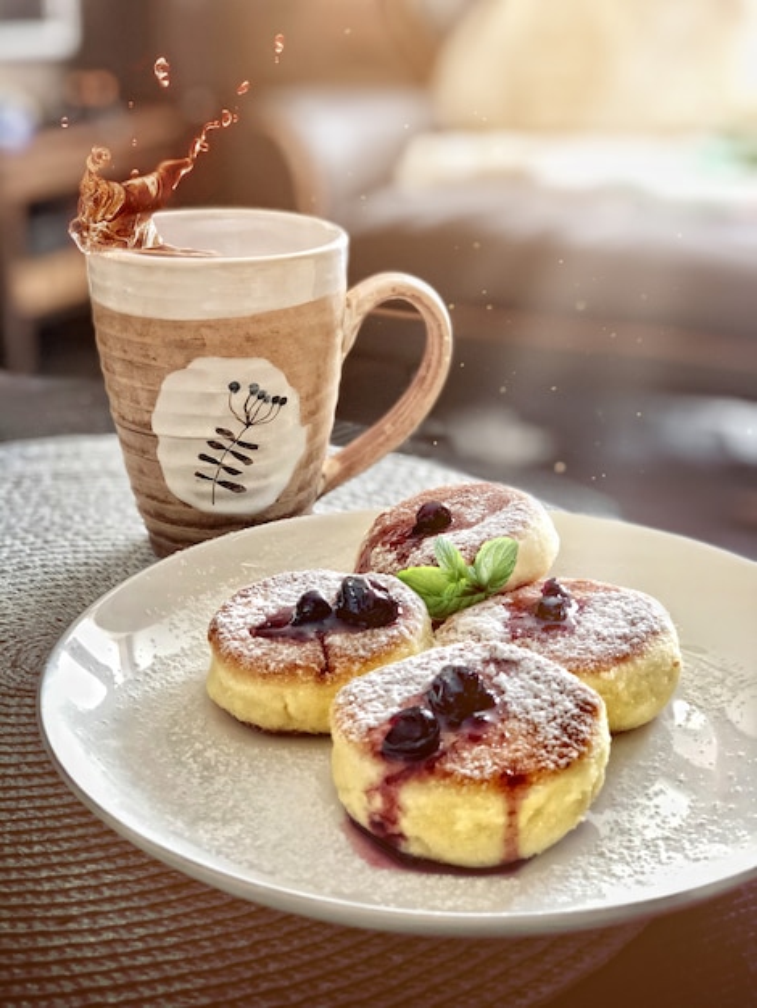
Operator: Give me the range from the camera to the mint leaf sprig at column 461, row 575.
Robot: 52.3 cm
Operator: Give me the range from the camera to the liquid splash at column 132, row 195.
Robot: 59.0 cm
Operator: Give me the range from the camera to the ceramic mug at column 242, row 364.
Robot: 58.4 cm
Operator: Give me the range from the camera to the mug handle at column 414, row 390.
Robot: 64.1 cm
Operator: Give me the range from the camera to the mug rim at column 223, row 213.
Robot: 63.7 cm
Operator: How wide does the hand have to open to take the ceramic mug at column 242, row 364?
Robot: 11.2 cm
